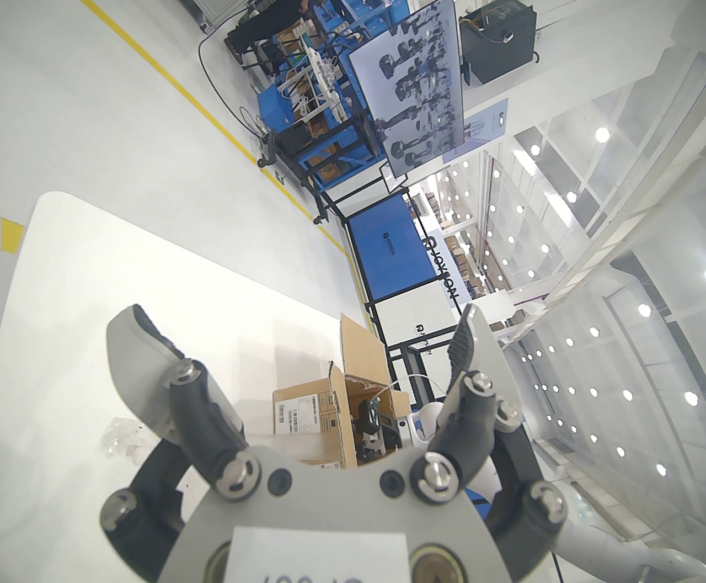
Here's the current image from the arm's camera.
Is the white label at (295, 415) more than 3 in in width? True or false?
false

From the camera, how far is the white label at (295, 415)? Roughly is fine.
The estimated depth of the white label at (295, 415) from the camera is 48 cm.

